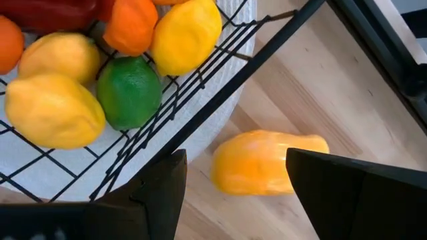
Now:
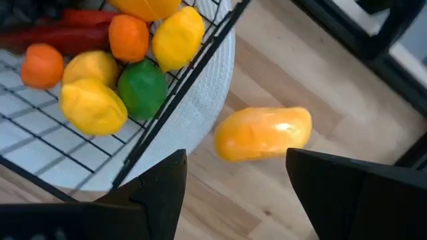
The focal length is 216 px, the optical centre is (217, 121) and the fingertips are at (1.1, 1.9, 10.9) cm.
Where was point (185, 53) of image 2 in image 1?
[193, 58]
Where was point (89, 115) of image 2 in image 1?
[48, 126]
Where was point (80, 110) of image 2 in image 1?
[35, 119]
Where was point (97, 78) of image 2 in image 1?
[68, 72]
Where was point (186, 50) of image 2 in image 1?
[195, 55]
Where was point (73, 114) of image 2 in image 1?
[24, 124]
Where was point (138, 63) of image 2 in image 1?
[128, 60]
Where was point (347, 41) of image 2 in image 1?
[386, 66]
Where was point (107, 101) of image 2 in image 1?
[77, 107]
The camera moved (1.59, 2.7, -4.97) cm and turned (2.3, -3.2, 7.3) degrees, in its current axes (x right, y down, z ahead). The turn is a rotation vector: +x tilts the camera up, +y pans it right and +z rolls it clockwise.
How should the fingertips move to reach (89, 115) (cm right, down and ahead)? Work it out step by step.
Match in image 1: (48, 126)
Lens distortion: small
Corrected for the turn = (48, 126) rotated by (-2.3, 3.2, -7.3) degrees = (69, 154)
Disparity in y = 154 - 115 = 39 px
Pixels from centre = 154 - 121 = 33 px
Depth = (focal length · move down - pixels from centre · move ahead) / disparity = (216 · 2.7 - 33 · (-4.97)) / 39 = (583.2 - (-164.01)) / 39 = 747.21 / 39 = 19.2 cm
Right of the camera = (x - centre x) · depth / focal length = (89 - 217) · 19.2 / 216 = -11.4 cm
Down from the camera = (y - centre y) · depth / focal length = (115 - 121) · 19.2 / 216 = -0.5 cm
From the fingertips = (right, down, depth) - fingertips = (-11.4, -0.5, 19.2) - (1.1, 1.9, 10.9) = (-12.5, -2.4, 8.3) cm
Would closing now pinch that exact spot? no
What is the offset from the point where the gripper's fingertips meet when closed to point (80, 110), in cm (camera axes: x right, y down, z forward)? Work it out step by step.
Match in image 1: (35, 119)
Lens distortion: small
Corrected for the turn = (35, 119) rotated by (-2.3, 3.2, -7.3) degrees = (56, 149)
Disparity in y = 149 - 110 = 39 px
Pixels from centre = 149 - 121 = 28 px
Depth = (focal length · move down - pixels from centre · move ahead) / disparity = (216 · 2.7 - 28 · (-4.97)) / 39 = (583.2 - (-139.16)) / 39 = 722.36 / 39 = 18.5 cm
Right of the camera = (x - centre x) · depth / focal length = (80 - 217) · 18.5 / 216 = -11.7 cm
Down from the camera = (y - centre y) · depth / focal length = (110 - 121) · 18.5 / 216 = -0.9 cm
From the fingertips = (right, down, depth) - fingertips = (-11.7, -0.9, 18.5) - (1.1, 1.9, 10.9) = (-12.8, -2.8, 7.6) cm
Would closing now pinch that exact spot? no
